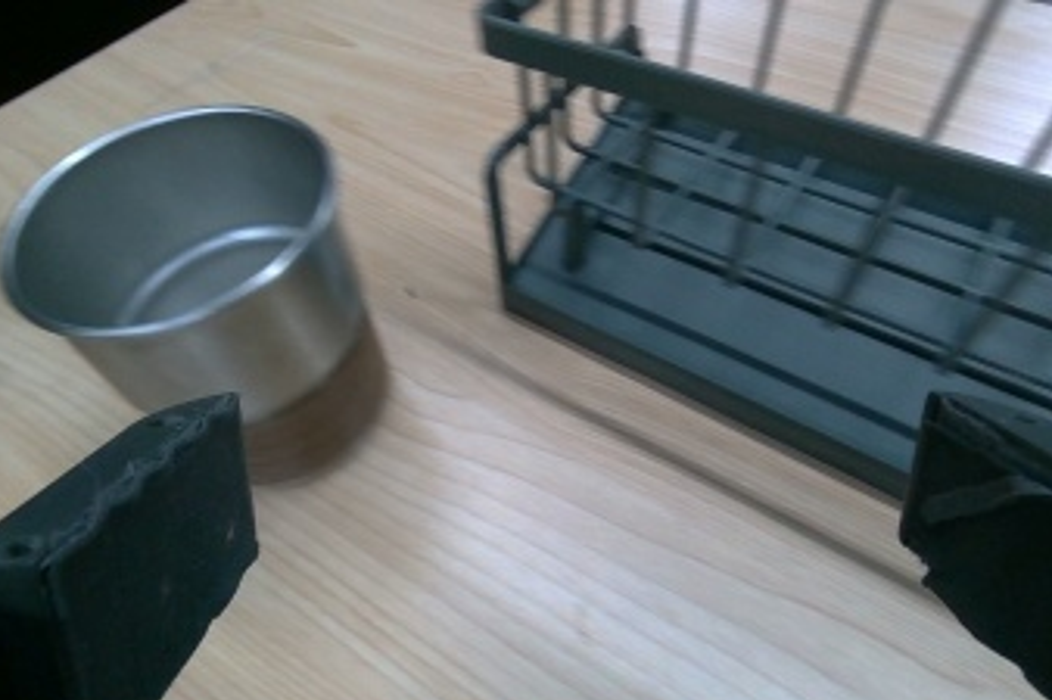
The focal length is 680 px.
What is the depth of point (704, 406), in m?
0.211
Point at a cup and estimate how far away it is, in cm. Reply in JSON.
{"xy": [172, 259], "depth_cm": 19.8}
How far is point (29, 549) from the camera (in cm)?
5.6
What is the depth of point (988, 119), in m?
0.284
